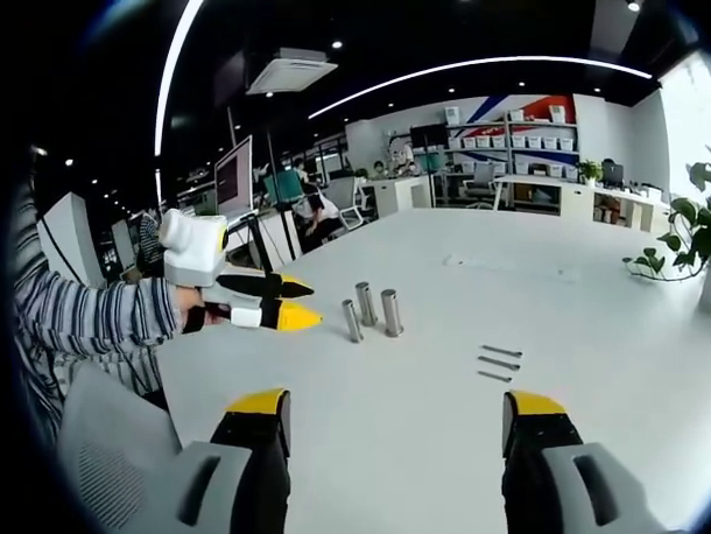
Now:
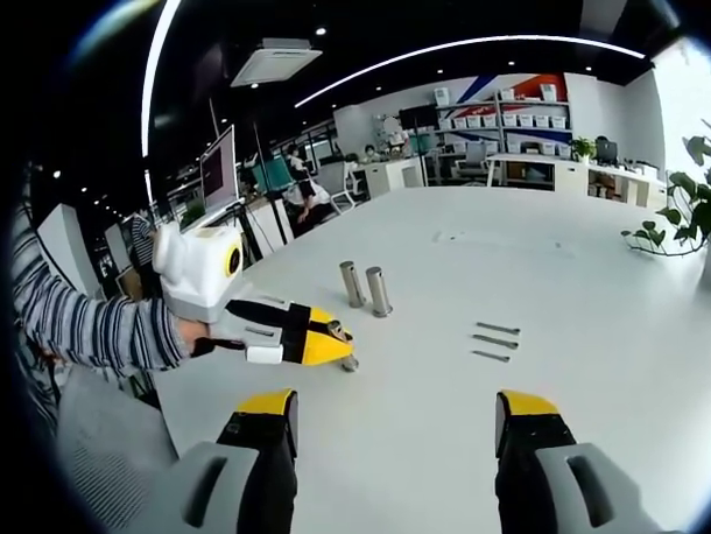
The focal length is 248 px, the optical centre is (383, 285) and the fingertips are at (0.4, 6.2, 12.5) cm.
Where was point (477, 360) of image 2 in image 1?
[482, 381]
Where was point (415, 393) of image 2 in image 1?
[423, 409]
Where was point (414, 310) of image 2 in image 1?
[423, 332]
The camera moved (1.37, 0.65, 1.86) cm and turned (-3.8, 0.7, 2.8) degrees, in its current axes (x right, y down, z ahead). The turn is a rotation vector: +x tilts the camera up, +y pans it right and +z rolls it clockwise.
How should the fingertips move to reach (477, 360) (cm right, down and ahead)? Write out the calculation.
Same point in image 1: (482, 381)
Lens distortion: too large to triangulate
Estimated depth ≈ 22.8 cm
Right of the camera ≈ 9.5 cm
Down from the camera ≈ 7.6 cm
From the fingertips = (right, down, depth) - fingertips = (9.5, 7.6, 22.8) - (0.4, 6.2, 12.5) = (9.1, 1.4, 10.3) cm
If I closed now, would that point be between the fingertips? no
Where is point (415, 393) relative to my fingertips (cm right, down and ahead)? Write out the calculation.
Same point in image 1: (423, 409)
Lens distortion: too large to triangulate
Estimated depth ≈ 21.2 cm
Right of the camera ≈ 3.0 cm
Down from the camera ≈ 10.0 cm
From the fingertips = (right, down, depth) - fingertips = (3.0, 10.0, 21.2) - (0.4, 6.2, 12.5) = (2.6, 3.8, 8.7) cm
If I closed now, would that point be between the fingertips? no
